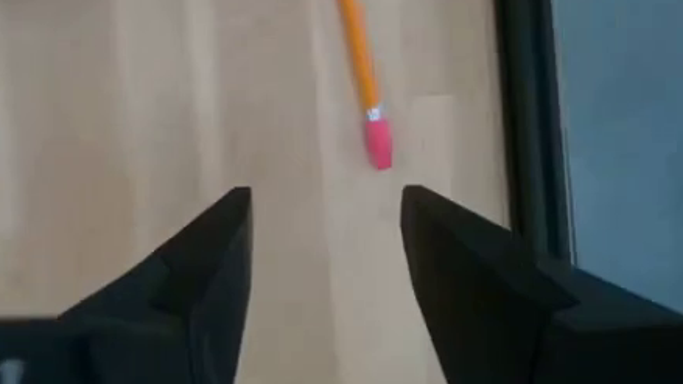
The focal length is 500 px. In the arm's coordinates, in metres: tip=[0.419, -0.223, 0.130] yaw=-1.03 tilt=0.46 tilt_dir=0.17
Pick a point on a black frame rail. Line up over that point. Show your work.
Black frame rail: pixel (512, 56)
Going straight down, the gripper lands at: (253, 191)
Offset right in the image ≈ 0.130 m
Offset up in the image ≈ 0.069 m
Image right, in the arm's axes = (cos(yaw), sin(yaw)) = (cos(-1.03), sin(-1.03)) = (0.515, -0.857)
Image up, in the arm's axes = (-sin(yaw), cos(yaw)) = (0.857, 0.515)
Move = offset right × image right + offset up × image up = 0.130 × (0.515, -0.857) + 0.069 × (0.857, 0.515) = (0.126, -0.076) m
Goal = tip + move = (0.419, -0.223) + (0.126, -0.076) = (0.545, -0.299) m
Length of the move = √(0.126² + (-0.076)²) = 0.147 m
Lined up already (within 0.02 m)? 0.147 ≥ 0.02, so no
